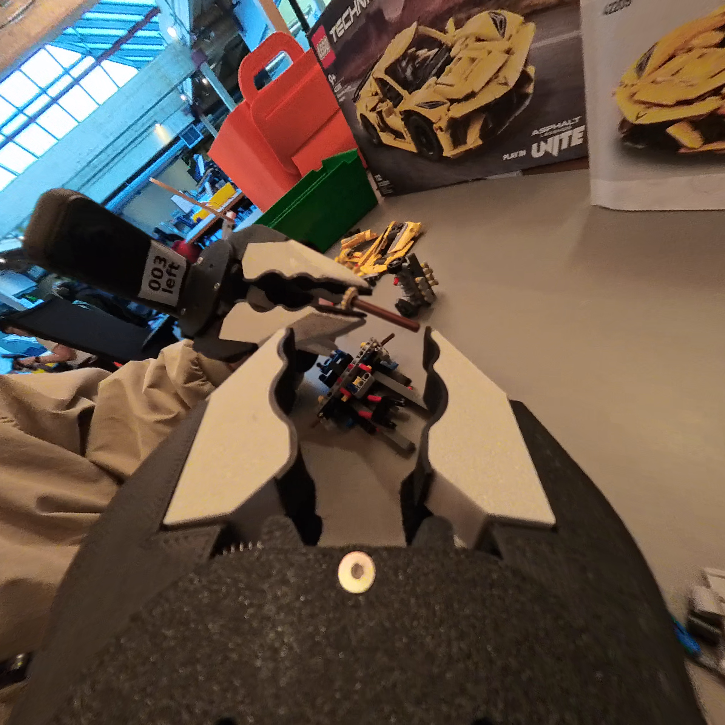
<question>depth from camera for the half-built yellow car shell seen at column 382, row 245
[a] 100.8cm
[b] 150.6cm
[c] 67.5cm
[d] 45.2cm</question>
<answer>d</answer>
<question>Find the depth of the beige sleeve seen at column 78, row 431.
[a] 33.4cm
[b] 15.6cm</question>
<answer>a</answer>
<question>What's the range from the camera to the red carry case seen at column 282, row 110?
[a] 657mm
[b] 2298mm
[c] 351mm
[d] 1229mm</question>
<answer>a</answer>
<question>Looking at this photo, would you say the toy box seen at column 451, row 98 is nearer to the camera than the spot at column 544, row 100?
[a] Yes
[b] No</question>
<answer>b</answer>
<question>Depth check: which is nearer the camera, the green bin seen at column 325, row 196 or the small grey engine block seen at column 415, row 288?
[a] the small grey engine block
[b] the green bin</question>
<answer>a</answer>
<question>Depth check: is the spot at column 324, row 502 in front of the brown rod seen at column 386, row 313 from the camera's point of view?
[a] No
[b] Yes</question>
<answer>a</answer>
